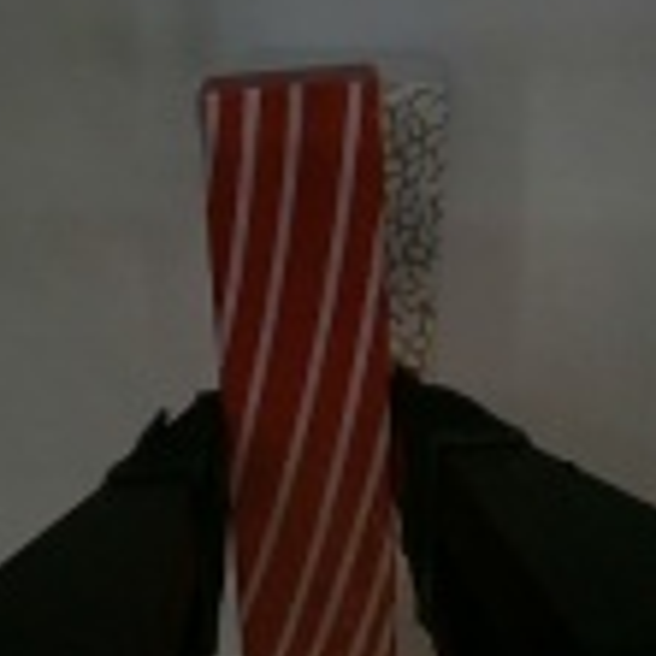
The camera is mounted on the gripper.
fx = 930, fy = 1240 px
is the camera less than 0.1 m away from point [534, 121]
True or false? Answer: False.
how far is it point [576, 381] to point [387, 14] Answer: Just about 0.064 m.
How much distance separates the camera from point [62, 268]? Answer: Somewhere near 0.190 m.
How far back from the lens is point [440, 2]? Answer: I'd say 0.166 m.
